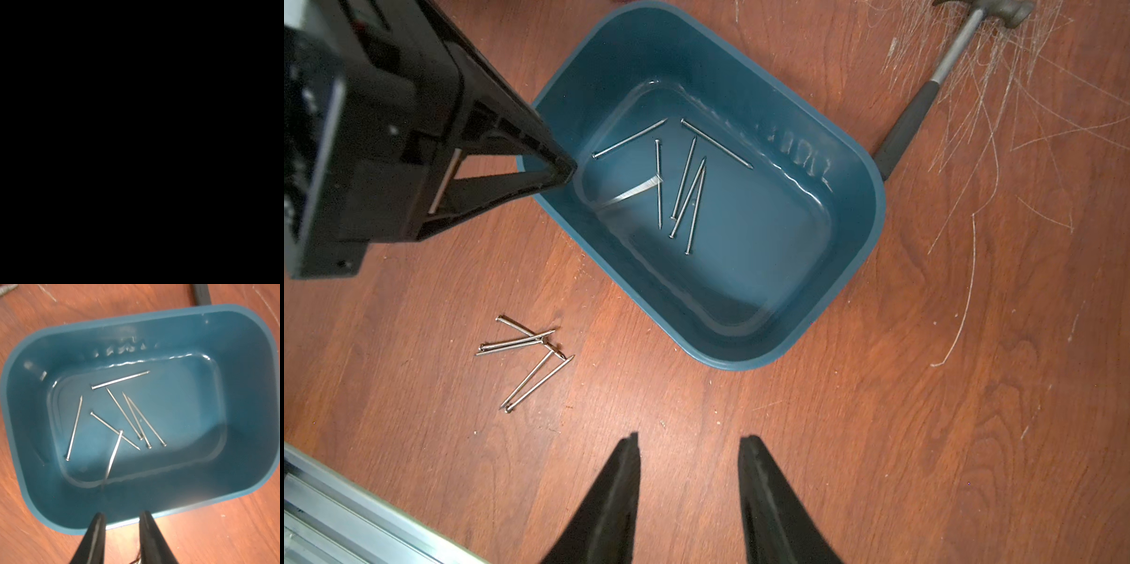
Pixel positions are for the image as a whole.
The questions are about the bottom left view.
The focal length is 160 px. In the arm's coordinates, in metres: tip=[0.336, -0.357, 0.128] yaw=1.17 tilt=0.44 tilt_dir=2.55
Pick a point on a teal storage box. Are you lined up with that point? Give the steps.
Teal storage box: pixel (243, 356)
Going straight down, the gripper lands at: (117, 463)
Offset right in the image ≈ 0.133 m
Offset up in the image ≈ 0.115 m
Image right, in the arm's axes = (cos(yaw), sin(yaw)) = (cos(1.17), sin(1.17)) = (0.390, 0.921)
Image up, in the arm's axes = (-sin(yaw), cos(yaw)) = (-0.921, 0.390)
Move = offset right * image right + offset up * image up = 0.133 * (0.390, 0.921) + 0.115 * (-0.921, 0.390) = (-0.054, 0.167) m
Goal = tip + move = (0.336, -0.357) + (-0.054, 0.167) = (0.282, -0.190) m
Distance to move = sqrt((-0.054)^2 + 0.167^2) = 0.176 m
Lined up (within 0.02 m)? 0.176 >= 0.02, so no
